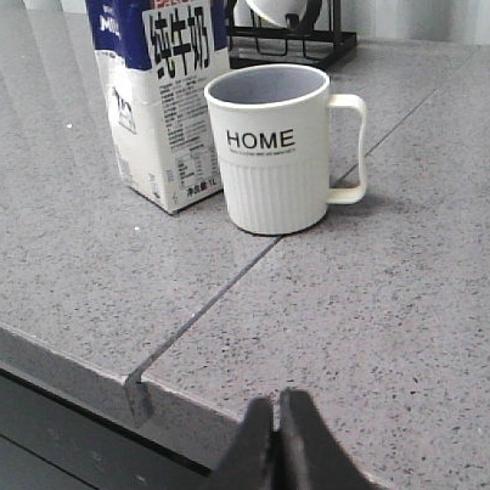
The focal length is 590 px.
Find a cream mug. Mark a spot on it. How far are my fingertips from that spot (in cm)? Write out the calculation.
Where the fingertips would meet: at (285, 441), depth ≈ 11.7 cm
Cream mug: at (270, 116), depth ≈ 34.7 cm
Forward = object depth - fingertip depth = 34.7 - 11.7 = 23.0 cm
Right of the fingertips ≈ -0.7 cm
Down from the fingertips ≈ -12.7 cm
Total distance = √(forward² + right² + down²) = √(23.0² + (-0.7)² + (-12.7)²) = 26.3 cm
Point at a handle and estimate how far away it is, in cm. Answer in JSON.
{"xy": [341, 100], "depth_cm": 37.1}
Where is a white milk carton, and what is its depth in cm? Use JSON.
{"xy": [159, 49], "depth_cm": 38.7}
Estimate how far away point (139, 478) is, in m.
0.425
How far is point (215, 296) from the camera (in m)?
0.355
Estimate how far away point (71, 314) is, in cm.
35.6
